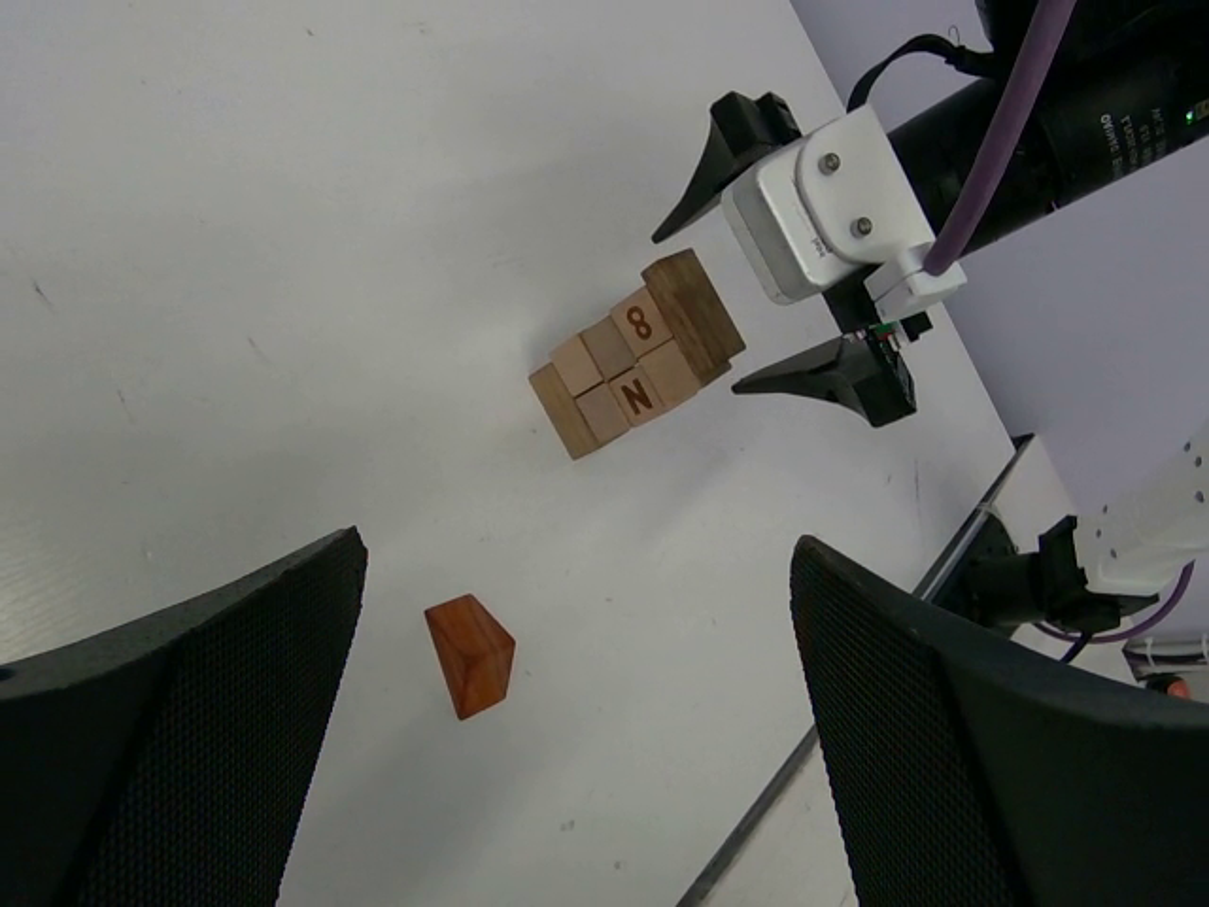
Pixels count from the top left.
Q: After a 180-degree roll of the camera about its lens axis, is the reddish-brown wood block at [476, 647] pictured to the left or right of the dark oak cuboid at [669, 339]?
A: Right
Q: Should I tell a person facing the camera to turn to their right from the dark oak cuboid to find the reddish-brown wood block at [476, 647]?
A: Yes
Q: After applying np.flipud to the image, which would appear higher, the reddish-brown wood block at [476, 647] or the dark oak cuboid?
A: The reddish-brown wood block
Q: Counting pixel rows from the top of the image, which of the reddish-brown wood block at [476, 647] or the dark oak cuboid has the higher row index?
A: The reddish-brown wood block
